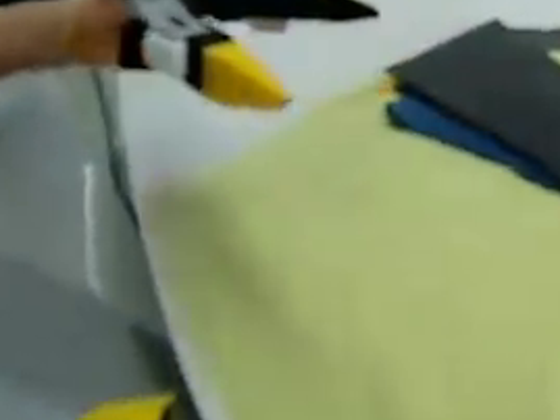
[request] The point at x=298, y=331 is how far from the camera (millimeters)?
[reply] About 233 mm
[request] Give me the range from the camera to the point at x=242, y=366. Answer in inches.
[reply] About 9.1 in
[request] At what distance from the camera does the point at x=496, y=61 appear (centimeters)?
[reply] About 34.4 cm
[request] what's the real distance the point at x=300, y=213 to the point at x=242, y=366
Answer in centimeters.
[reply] About 11.5 cm
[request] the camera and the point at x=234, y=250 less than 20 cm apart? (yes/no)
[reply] No
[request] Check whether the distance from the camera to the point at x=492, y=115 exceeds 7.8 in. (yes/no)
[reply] Yes
